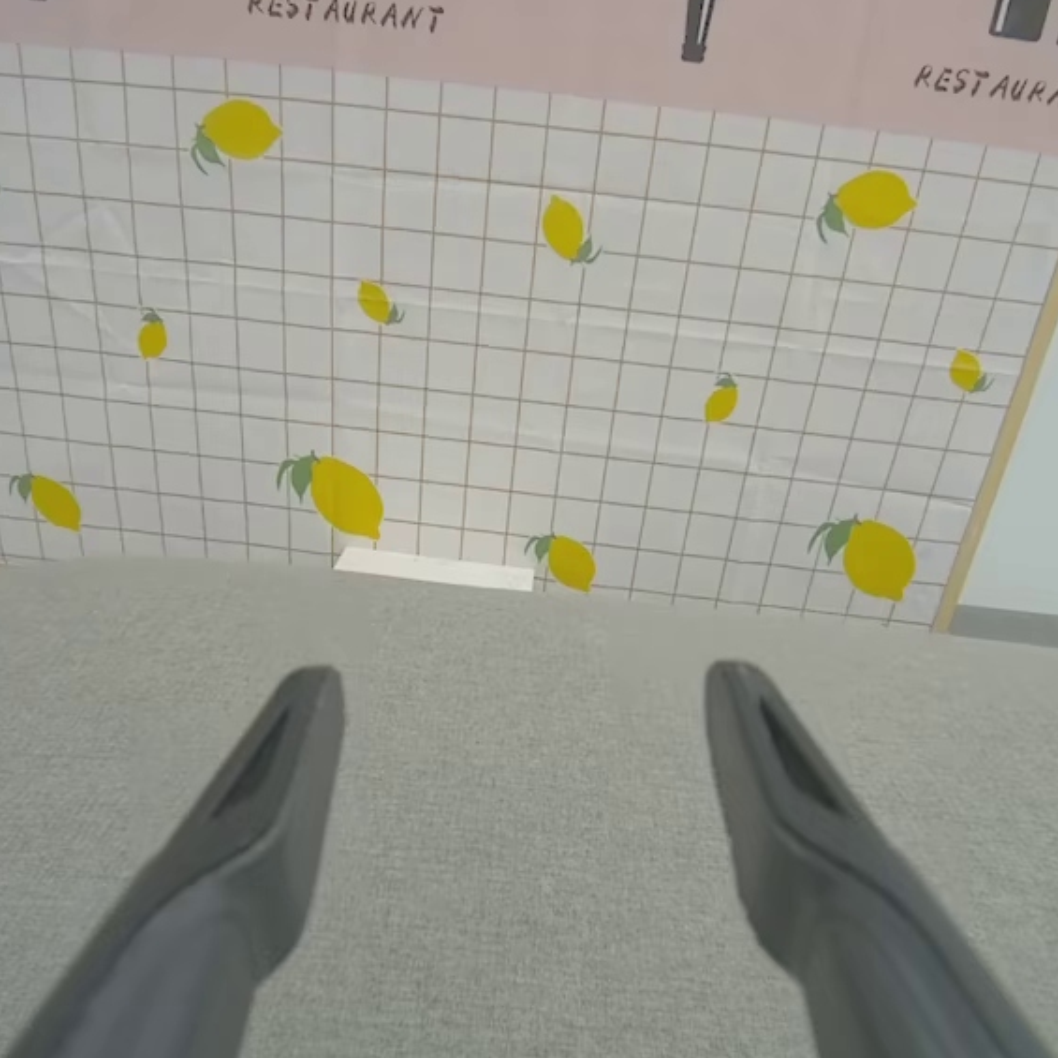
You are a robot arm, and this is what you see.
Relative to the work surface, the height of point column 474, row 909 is 0 cm.
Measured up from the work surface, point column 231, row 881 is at 17 cm.
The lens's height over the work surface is 23 cm.
